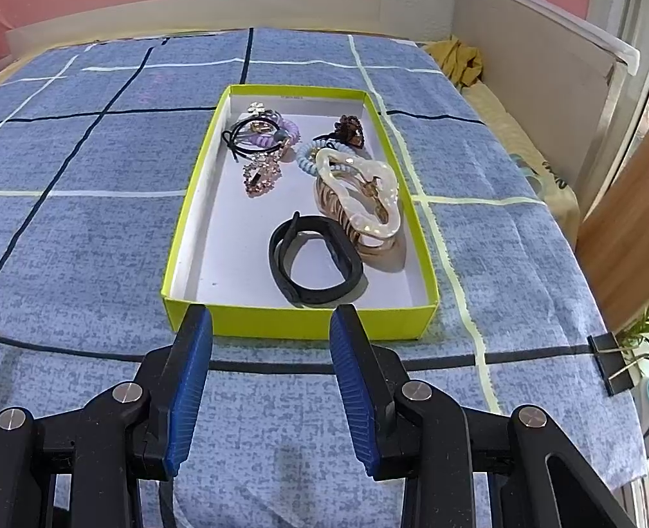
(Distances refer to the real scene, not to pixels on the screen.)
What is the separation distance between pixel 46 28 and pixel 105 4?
1.096ft

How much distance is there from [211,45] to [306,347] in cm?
52.6

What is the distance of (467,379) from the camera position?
0.689 ft

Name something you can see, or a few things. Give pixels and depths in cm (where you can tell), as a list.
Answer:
- black wristband (312, 264): 26.1 cm
- hair ties (263, 136)
- lime-green tray (297, 318): 20.2 cm
- bedspread (47, 248): 24.2 cm

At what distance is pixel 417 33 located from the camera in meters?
1.381

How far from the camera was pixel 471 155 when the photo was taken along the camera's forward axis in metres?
0.371

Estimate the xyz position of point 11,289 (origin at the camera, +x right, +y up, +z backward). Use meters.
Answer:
(-0.211, -0.025, -0.209)

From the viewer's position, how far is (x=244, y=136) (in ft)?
1.137

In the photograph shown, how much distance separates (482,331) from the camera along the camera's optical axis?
0.765ft

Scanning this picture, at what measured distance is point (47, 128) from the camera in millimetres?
360

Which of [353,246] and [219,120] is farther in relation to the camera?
[219,120]

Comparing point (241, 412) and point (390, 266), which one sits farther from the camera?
point (390, 266)

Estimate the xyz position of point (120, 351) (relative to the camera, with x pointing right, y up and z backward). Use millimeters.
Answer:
(-112, -52, -198)

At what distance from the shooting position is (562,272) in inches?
10.93

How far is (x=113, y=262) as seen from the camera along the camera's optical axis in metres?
0.244

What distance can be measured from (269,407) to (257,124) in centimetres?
26.3

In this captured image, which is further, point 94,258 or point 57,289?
point 94,258

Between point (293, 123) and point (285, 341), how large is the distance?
237 mm
